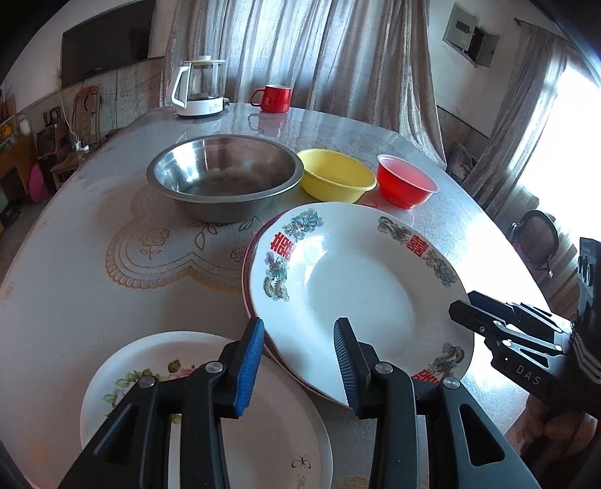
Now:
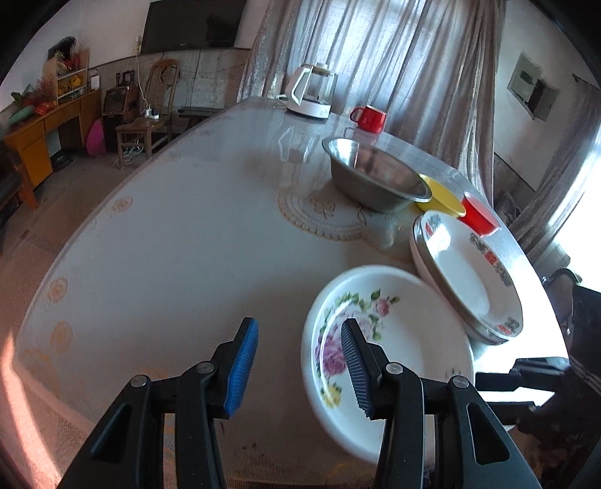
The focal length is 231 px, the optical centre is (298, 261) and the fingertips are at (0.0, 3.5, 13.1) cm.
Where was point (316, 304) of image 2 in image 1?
[85, 398]
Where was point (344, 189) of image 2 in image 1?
[182, 208]
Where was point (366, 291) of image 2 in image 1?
[160, 364]
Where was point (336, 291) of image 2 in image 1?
[109, 376]
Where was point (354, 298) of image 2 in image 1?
[146, 374]
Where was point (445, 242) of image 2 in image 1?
[327, 245]
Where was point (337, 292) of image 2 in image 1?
[112, 376]
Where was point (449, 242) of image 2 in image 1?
[336, 243]
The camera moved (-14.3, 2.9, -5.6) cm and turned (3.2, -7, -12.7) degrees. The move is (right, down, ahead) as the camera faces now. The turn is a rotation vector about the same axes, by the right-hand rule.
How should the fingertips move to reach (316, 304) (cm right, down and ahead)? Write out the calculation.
Match in image 1: (85, 398)
Lens distortion: too large to triangulate
Depth by eye: about 14.2 cm
Right of the camera = (x - centre x) * depth / focal length = (316 - 298) * 14.2 / 231 = 1.1 cm
Down from the camera = (y - centre y) * depth / focal length = (304 - 261) * 14.2 / 231 = 2.6 cm
Offset = (right, down, depth) - fingertips = (1.1, 2.6, 14.2) - (0.0, 3.5, 13.1) = (1.1, -0.9, 1.1) cm
Would closing now pinch that exact spot? maybe
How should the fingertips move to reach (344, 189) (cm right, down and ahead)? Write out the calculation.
Match in image 1: (182, 208)
Lens distortion: too large to triangulate
Depth by eye: about 29.2 cm
Right of the camera: about 6.2 cm
Down from the camera: about -9.6 cm
Offset = (right, down, depth) - fingertips = (6.2, -9.6, 29.2) - (0.0, 3.5, 13.1) = (6.2, -13.1, 16.1) cm
Would closing now pinch that exact spot? no
